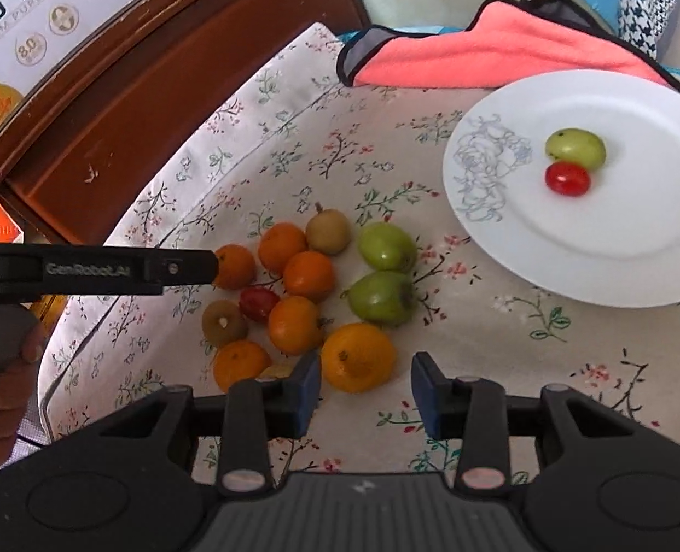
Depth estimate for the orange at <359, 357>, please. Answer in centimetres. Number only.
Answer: 18.1
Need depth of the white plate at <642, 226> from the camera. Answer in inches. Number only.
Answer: 6.9
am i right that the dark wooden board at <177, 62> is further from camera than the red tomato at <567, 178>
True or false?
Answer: True
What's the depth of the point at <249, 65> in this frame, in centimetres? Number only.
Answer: 38.4
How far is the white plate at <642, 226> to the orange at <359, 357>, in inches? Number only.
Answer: 6.6
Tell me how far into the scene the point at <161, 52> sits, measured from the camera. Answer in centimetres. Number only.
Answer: 31.4
